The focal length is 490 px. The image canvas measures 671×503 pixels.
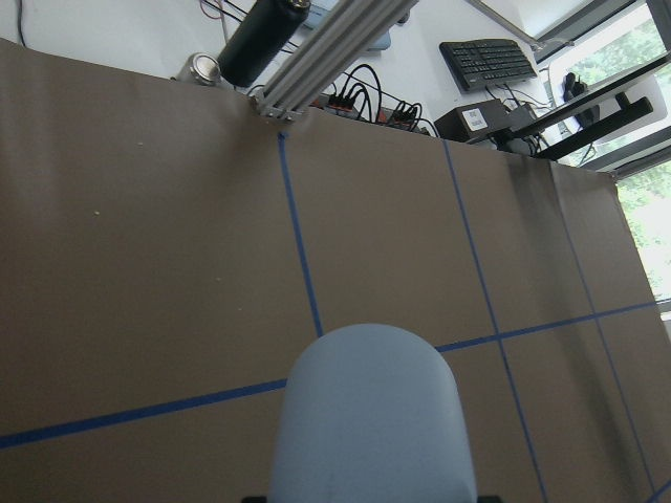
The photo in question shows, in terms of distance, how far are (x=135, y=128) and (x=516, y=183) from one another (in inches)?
32.64

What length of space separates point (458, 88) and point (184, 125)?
846mm

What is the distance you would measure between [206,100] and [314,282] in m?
0.286

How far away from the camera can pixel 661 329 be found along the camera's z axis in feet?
4.422

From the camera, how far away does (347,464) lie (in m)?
0.148

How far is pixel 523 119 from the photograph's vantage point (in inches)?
48.77

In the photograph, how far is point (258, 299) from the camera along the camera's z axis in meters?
0.613

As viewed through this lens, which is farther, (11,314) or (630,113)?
(630,113)

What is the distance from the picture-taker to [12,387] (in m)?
0.436

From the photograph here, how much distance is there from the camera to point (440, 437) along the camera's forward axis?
0.539 ft

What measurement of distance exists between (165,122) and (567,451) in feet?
2.935

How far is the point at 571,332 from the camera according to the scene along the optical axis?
1.052 m

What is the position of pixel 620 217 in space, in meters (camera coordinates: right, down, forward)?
(0.827, -0.105, 1.412)

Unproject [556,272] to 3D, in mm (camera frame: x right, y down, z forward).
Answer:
(493, 43, 1087)

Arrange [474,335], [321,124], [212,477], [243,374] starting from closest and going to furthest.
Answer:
[212,477] → [243,374] → [321,124] → [474,335]

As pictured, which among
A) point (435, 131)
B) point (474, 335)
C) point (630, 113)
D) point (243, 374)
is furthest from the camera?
point (630, 113)

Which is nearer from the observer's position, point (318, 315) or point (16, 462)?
point (16, 462)

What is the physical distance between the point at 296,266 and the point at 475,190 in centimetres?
49.1

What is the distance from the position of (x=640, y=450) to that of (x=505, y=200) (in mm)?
635

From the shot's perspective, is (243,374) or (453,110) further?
(453,110)

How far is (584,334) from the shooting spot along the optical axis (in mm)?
1084

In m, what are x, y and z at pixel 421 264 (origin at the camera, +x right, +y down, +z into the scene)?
(0.146, 0.019, 0.820)

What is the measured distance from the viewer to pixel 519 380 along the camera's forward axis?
88.8cm
